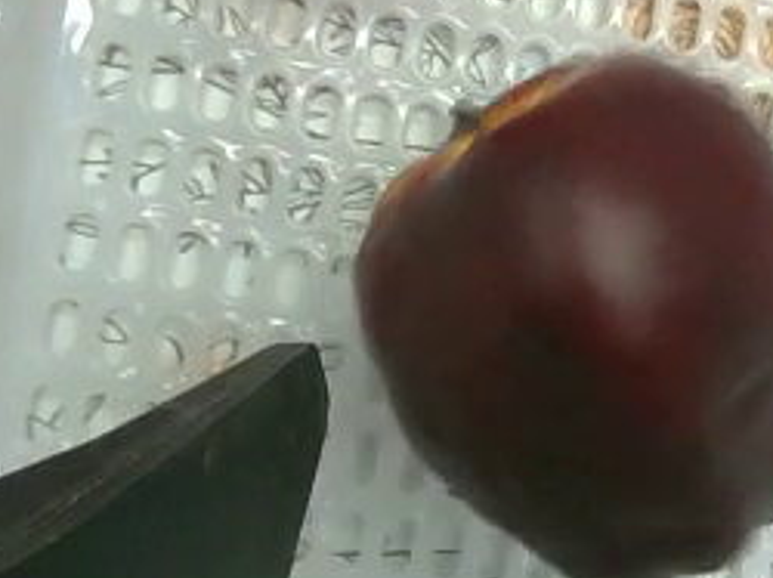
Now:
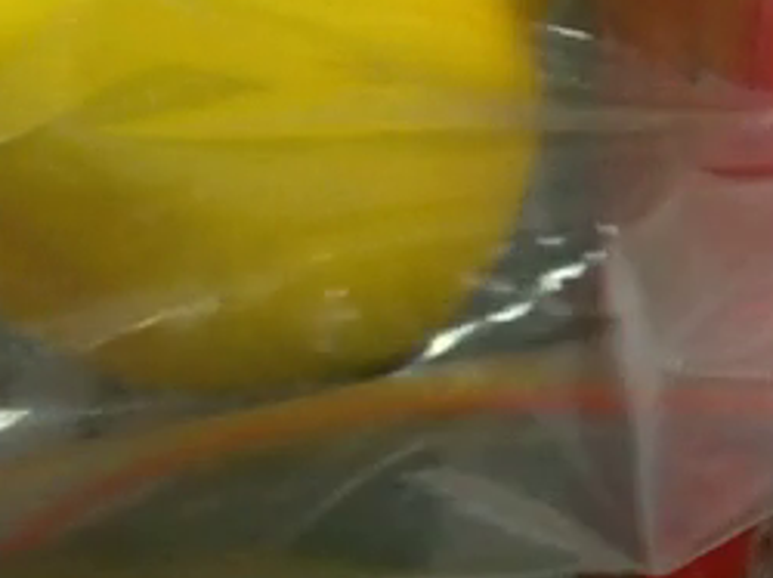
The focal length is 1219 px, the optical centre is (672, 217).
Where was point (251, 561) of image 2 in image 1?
on the gripper
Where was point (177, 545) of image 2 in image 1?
on the gripper
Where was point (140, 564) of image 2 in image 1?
on the gripper
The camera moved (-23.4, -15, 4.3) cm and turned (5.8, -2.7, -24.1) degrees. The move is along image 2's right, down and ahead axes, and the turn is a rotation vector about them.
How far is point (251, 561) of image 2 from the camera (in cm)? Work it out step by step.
In image 1: it moves with the camera, so can't triangulate
Depth by eye ≈ 8.4 cm
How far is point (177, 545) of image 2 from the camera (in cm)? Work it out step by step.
In image 1: it moves with the camera, so can't triangulate
Depth by eye ≈ 8.4 cm
